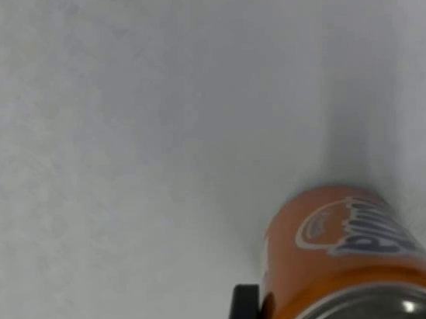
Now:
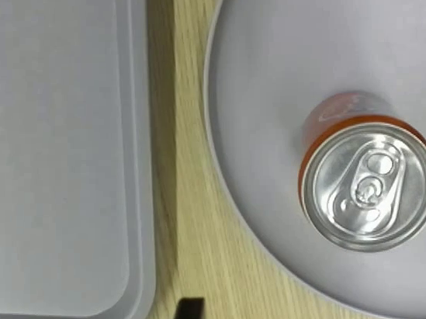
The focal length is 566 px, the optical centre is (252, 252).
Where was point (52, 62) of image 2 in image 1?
out of view
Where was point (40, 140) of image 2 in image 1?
hidden
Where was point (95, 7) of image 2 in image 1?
out of view
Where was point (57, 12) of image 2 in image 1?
out of view
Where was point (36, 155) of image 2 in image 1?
hidden
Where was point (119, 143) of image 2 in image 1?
out of view
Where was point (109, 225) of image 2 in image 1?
out of view
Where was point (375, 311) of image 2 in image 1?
out of view
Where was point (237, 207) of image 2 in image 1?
out of view
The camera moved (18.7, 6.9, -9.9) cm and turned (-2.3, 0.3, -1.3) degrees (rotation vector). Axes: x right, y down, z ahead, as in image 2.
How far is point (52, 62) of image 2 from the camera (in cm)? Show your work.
Same point in image 1: out of view, so can't triangulate
Depth ~ 31.5 cm
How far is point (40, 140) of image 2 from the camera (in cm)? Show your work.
Same point in image 1: hidden, so can't triangulate
Depth ~ 33.1 cm
